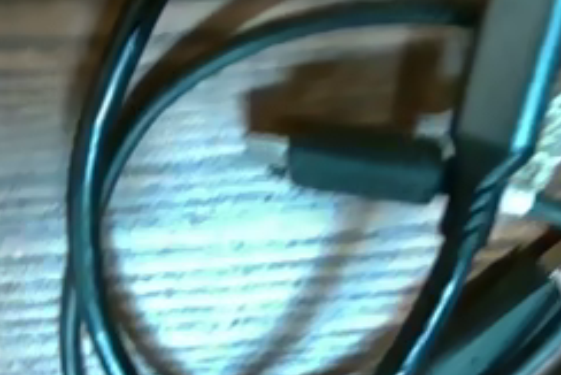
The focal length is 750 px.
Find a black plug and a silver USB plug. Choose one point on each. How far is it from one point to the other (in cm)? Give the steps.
Black plug: pixel (348, 169), depth ≈ 10.2 cm
Silver USB plug: pixel (520, 19), depth ≈ 8.5 cm
Difference in the image plane ≈ 2.4 cm
Depth difference = 10.2 − 8.5 = 1.7 cm
Distance = √(difference in the image plane² + depth difference²) = √(2.4² + 1.7²) = 2.9 cm
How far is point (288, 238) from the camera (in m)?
0.120
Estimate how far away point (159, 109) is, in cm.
10.4
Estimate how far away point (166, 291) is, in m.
0.123
